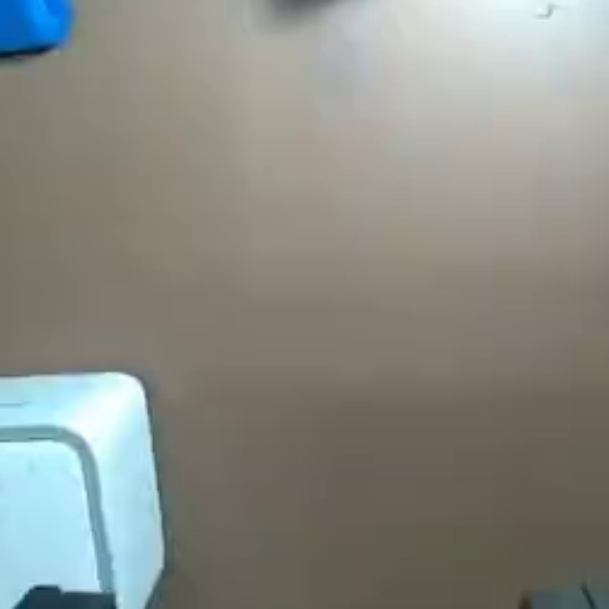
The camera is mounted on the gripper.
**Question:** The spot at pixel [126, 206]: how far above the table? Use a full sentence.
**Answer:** Relative to the table, the height of the spot at pixel [126, 206] is 0.0 centimeters.

